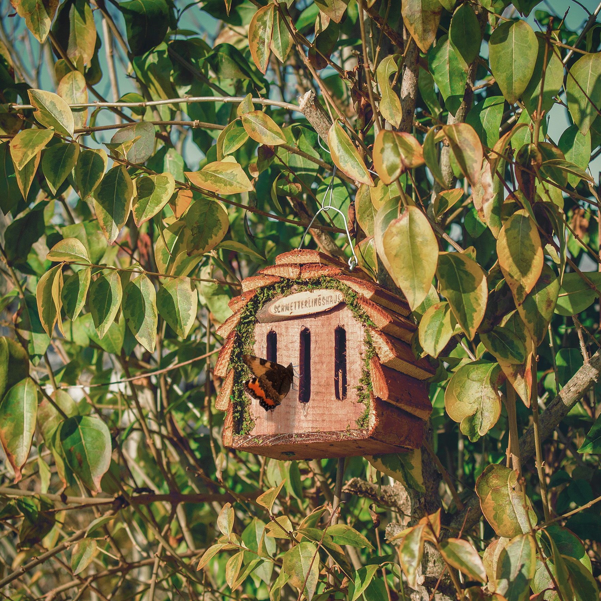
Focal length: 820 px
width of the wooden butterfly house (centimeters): 12.0
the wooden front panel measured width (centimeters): 7.3
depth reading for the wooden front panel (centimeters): 48.0
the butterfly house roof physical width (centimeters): 12.6
